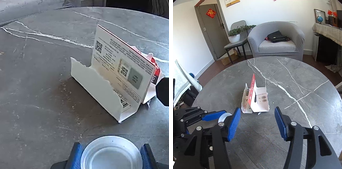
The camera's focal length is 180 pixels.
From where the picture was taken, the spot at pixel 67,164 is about 9.2 cm away.
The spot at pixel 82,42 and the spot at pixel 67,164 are 17.9 cm apart.
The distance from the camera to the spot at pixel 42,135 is 14.2 cm.
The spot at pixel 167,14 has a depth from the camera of 139.6 cm.
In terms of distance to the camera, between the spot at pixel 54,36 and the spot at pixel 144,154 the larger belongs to the spot at pixel 54,36.
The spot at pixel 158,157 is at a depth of 12.4 cm.
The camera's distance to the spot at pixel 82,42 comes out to 24.1 cm.
